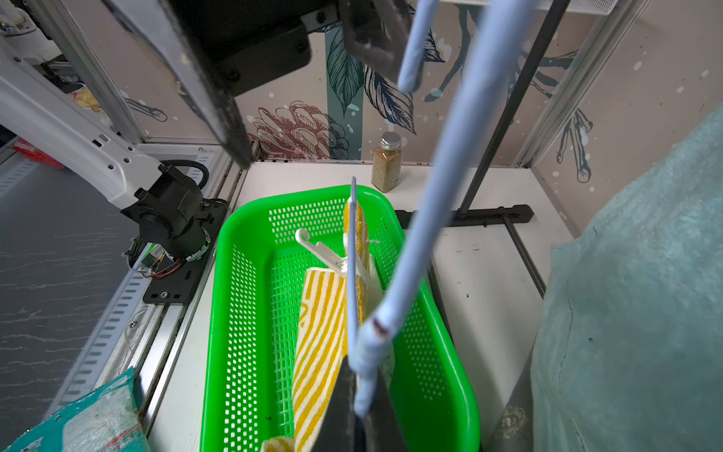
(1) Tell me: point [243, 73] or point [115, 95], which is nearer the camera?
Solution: Point [243, 73].
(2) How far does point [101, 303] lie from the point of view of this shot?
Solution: 398 mm.
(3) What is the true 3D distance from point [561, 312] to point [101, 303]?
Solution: 641 mm.
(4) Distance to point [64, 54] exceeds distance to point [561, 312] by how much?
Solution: 216 mm.
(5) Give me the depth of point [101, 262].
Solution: 440 mm.
